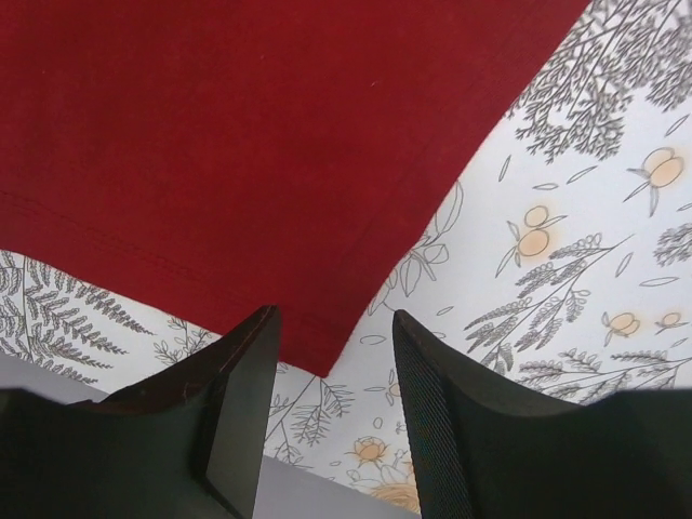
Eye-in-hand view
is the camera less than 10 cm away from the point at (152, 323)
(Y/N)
N.
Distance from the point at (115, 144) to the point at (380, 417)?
16.4 cm.
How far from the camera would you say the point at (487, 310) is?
17.4 cm.
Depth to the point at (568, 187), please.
14.6 cm.
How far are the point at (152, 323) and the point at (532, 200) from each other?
15.6 cm.
